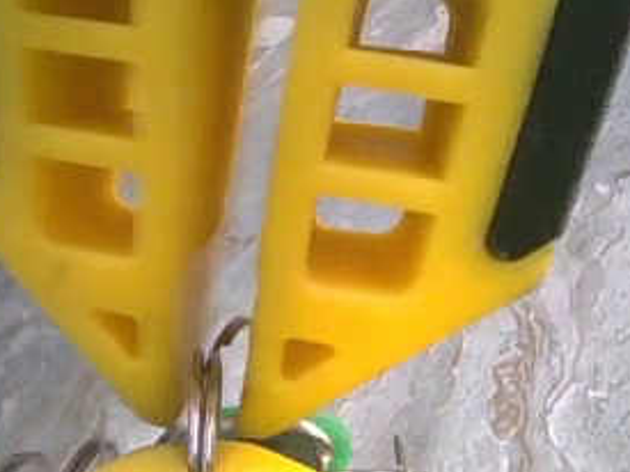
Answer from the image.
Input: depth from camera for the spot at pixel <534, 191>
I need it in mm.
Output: 80
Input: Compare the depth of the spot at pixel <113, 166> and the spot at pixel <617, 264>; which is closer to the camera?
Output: spot at pixel <113, 166>
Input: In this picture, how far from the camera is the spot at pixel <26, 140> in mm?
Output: 82
